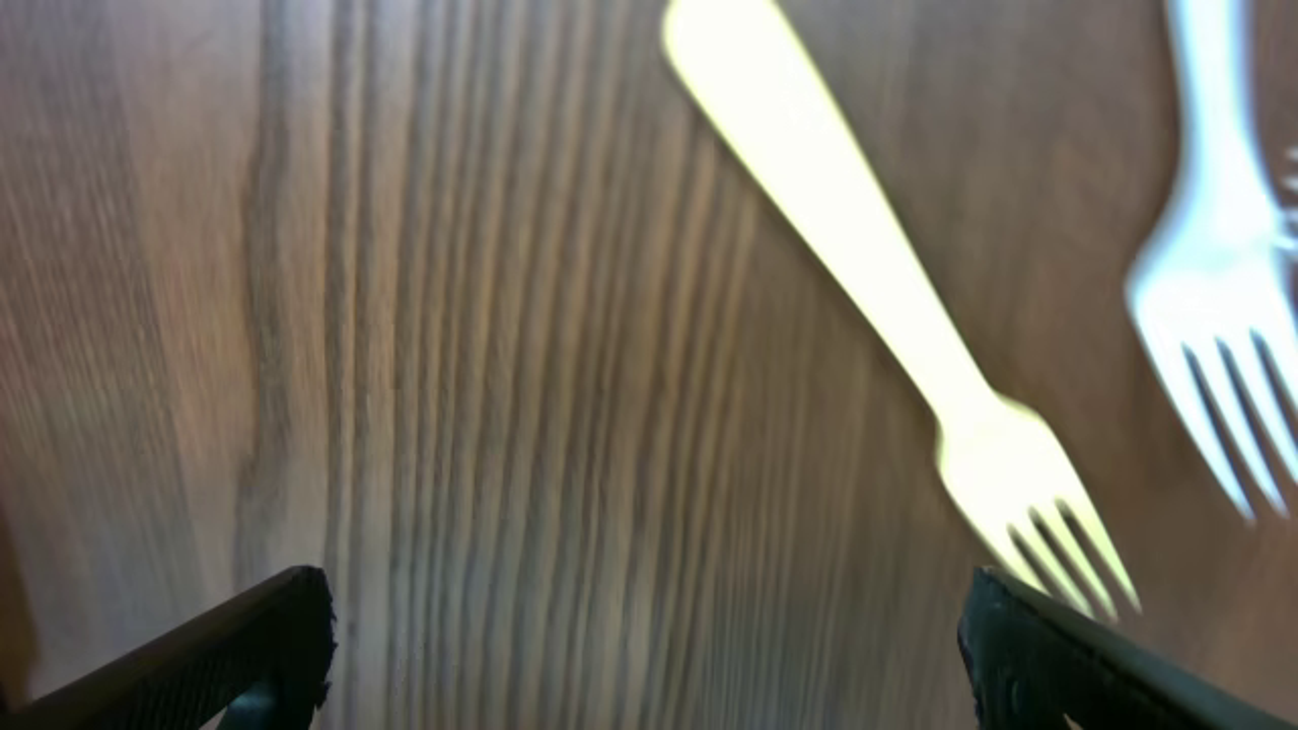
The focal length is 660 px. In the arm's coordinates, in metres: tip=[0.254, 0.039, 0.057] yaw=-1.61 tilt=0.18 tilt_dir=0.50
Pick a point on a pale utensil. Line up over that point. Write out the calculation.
Pale utensil: pixel (737, 53)
Where the gripper would land: (671, 424)
Offset right in the image ≈ 0.011 m
Offset up in the image ≈ 0.081 m
Image right, in the arm's axes = (cos(yaw), sin(yaw)) = (cos(-1.61), sin(-1.61)) = (-0.039, -0.999)
Image up, in the arm's axes = (-sin(yaw), cos(yaw)) = (0.999, -0.039)
Move = offset right × image right + offset up × image up = 0.011 × (-0.039, -0.999) + 0.081 × (0.999, -0.039) = (0.080, -0.014) m
Target = tip + move = (0.254, 0.039) + (0.080, -0.014) = (0.334, 0.025) m
Distance to move = √(0.080² + (-0.014)²) = 0.081 m
Lined up before moving (within 0.02 m)? 0.081 ≥ 0.02, so no
